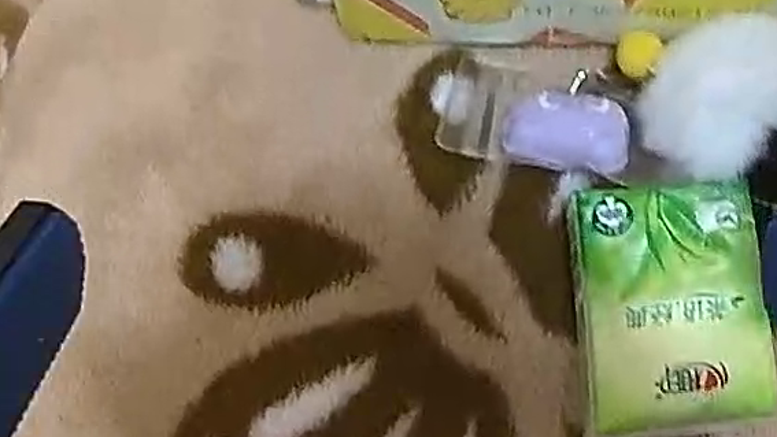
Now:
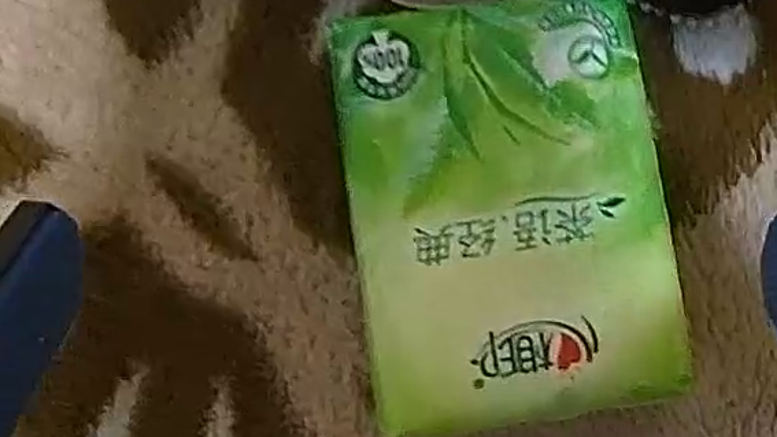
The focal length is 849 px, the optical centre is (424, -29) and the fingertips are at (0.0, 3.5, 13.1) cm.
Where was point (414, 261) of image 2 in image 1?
[625, 326]
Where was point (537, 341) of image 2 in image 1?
[693, 374]
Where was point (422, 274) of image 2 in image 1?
[629, 333]
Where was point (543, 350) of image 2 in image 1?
[696, 378]
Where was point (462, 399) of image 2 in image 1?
[648, 406]
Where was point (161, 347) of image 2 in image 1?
[431, 393]
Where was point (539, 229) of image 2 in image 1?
[696, 311]
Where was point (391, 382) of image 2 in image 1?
[604, 397]
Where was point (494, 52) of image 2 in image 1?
[674, 213]
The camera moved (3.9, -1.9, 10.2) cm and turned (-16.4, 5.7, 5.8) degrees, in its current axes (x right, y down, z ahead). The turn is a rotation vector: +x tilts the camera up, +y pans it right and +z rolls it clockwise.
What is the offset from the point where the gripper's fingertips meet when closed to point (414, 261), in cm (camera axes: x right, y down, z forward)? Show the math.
Match in image 1: (625, 326)
Lens distortion: too large to triangulate
Depth by eye: about 12.8 cm
Right of the camera: about -0.1 cm
Down from the camera: about 4.6 cm
Offset = (right, down, depth) - fingertips = (-0.1, 4.6, 12.8) - (0.0, 3.5, 13.1) = (-0.1, 1.1, -0.3) cm
If I closed now, would that point be between the fingertips? yes
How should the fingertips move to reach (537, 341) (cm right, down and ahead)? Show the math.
Match in image 1: (693, 374)
Lens distortion: too large to triangulate
Depth by eye: about 12.2 cm
Right of the camera: about 1.8 cm
Down from the camera: about 5.8 cm
Offset = (right, down, depth) - fingertips = (1.8, 5.8, 12.2) - (0.0, 3.5, 13.1) = (1.8, 2.3, -0.9) cm
If I closed now, would that point be between the fingertips? no
